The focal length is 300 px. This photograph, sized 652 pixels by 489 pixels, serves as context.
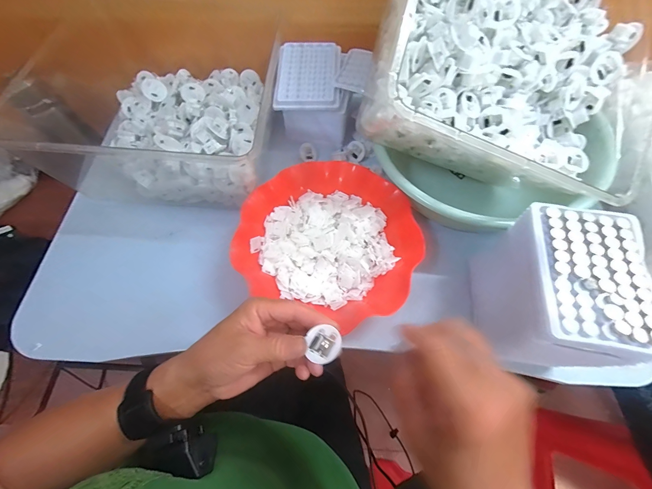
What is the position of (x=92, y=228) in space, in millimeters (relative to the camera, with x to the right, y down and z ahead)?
(-333, -23, 422)

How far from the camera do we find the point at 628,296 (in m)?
0.24

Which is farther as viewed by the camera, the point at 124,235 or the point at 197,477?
the point at 124,235

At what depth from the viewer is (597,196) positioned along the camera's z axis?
32.4 cm

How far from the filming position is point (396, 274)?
1.185 ft

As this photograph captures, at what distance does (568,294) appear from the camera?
0.25 meters

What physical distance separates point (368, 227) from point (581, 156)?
0.27m

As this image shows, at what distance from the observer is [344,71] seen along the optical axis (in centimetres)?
45.1

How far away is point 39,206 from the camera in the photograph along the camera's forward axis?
2.113 ft

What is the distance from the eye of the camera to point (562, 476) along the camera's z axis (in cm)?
104.1

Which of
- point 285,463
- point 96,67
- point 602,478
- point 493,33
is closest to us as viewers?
point 285,463

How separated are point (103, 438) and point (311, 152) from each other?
16.92 inches

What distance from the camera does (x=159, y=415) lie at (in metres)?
0.25

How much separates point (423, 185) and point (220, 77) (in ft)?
1.27

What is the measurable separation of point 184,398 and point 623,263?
39.7 cm

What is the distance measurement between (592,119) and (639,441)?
1.913 feet

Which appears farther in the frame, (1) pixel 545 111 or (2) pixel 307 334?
(1) pixel 545 111

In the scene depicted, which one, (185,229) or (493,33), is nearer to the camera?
(493,33)

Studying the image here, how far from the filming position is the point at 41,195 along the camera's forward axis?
2.145 ft

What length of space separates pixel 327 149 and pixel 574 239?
0.35m

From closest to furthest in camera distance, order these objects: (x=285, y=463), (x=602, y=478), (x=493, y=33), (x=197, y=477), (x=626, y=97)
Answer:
(x=197, y=477)
(x=285, y=463)
(x=493, y=33)
(x=626, y=97)
(x=602, y=478)

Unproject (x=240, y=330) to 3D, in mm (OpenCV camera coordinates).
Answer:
(-73, 73, 252)

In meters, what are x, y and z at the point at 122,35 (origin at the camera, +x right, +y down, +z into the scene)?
(-0.344, -0.353, 0.500)
